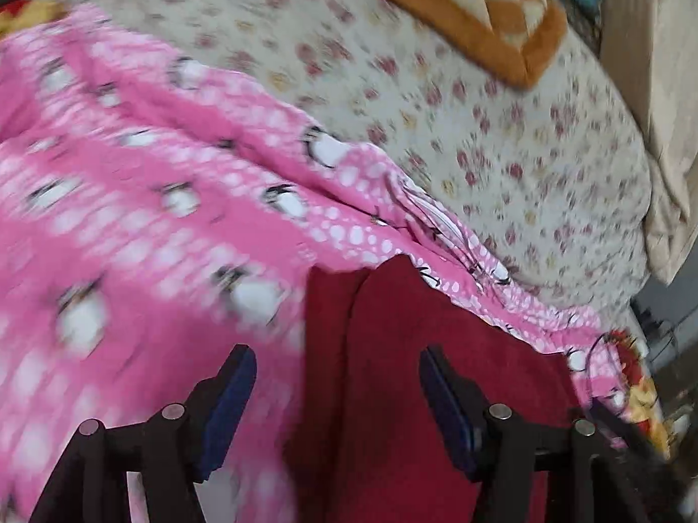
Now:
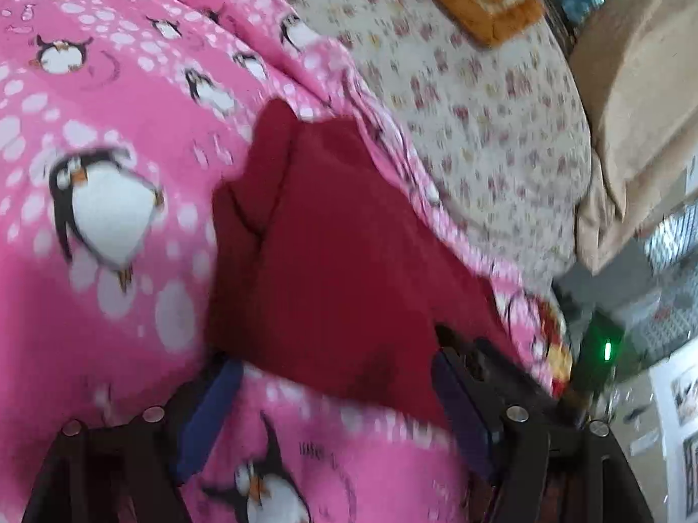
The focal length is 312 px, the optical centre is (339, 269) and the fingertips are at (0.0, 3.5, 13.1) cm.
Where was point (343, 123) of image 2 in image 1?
[397, 262]
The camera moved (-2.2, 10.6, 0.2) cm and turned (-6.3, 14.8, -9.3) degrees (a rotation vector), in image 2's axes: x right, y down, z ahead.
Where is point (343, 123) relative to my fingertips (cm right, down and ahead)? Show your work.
Match in image 1: (397, 262)
Lens distortion: too large to triangulate
Depth by eye ~ 26.2 cm
Right of the camera ~ 0.4 cm
Down from the camera ~ -13.3 cm
Offset = (right, down, depth) - fingertips = (0.4, -13.3, 26.2) - (0.0, 3.5, 13.1) = (0.4, -16.8, 13.1) cm
Between the fingers? no
